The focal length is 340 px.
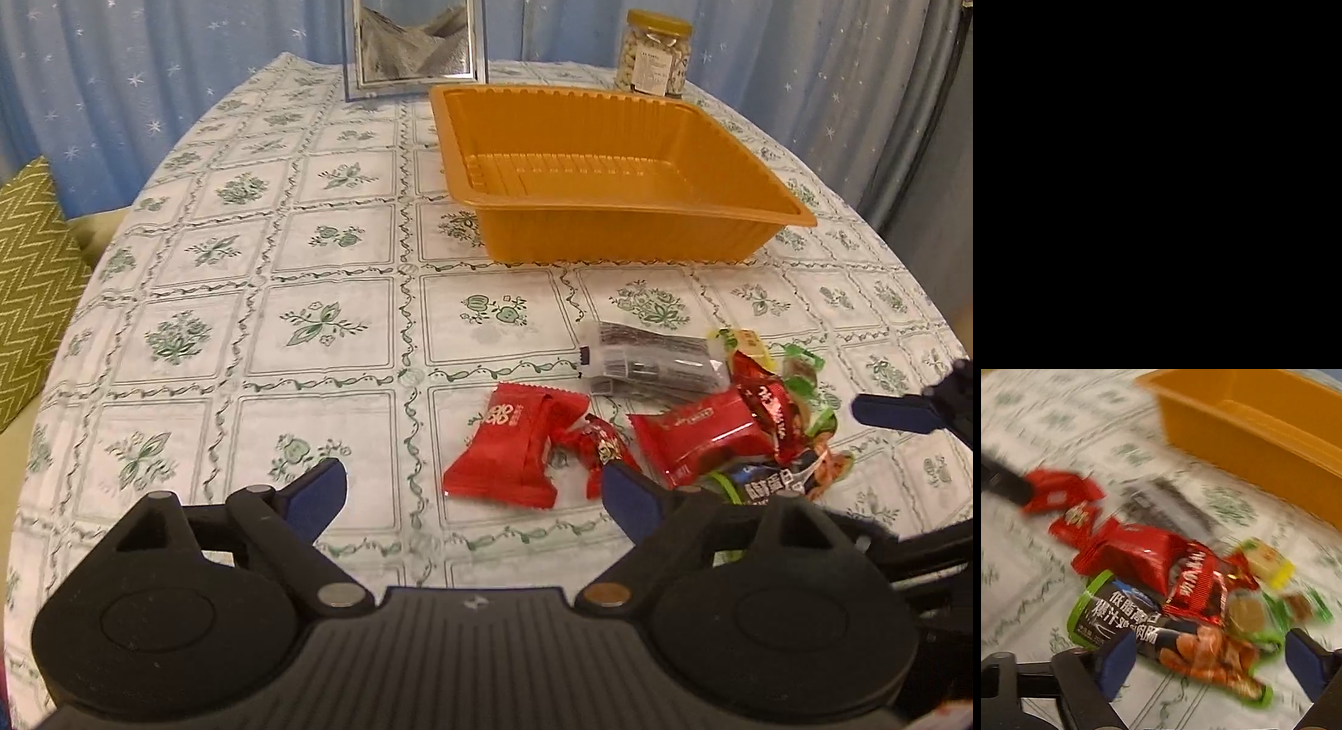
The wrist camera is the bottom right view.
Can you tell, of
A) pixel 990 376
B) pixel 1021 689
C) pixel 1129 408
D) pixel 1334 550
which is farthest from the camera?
pixel 990 376

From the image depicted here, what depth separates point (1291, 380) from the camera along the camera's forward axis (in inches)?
14.99

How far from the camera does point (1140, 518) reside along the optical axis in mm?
245

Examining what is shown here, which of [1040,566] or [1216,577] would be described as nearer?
[1216,577]

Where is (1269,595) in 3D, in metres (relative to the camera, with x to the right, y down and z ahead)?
(0.069, 0.030, 0.217)

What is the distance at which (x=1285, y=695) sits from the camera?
0.175 m

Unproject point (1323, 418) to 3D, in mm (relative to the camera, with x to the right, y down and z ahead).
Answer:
(198, -165, 381)

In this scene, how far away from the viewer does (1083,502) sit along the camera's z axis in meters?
0.242

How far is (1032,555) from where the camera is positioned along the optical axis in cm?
22.4

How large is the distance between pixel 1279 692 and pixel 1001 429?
347 millimetres

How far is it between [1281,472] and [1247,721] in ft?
0.657

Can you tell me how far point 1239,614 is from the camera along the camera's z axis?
0.635 ft

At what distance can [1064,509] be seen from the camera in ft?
0.829

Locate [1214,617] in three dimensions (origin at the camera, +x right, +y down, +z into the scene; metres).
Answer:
(0.028, 0.036, 0.183)

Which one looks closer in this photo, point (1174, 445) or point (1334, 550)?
point (1334, 550)

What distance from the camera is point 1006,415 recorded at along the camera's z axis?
1.138 ft

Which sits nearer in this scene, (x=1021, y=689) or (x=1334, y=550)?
(x=1021, y=689)

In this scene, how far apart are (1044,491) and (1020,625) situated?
98 mm

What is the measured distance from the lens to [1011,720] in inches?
2.36

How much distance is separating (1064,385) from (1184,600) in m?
0.362

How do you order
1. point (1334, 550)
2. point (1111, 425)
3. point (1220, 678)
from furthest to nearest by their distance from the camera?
point (1111, 425) → point (1334, 550) → point (1220, 678)

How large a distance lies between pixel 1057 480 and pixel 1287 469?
0.180 metres

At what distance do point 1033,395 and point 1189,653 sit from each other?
0.368 meters
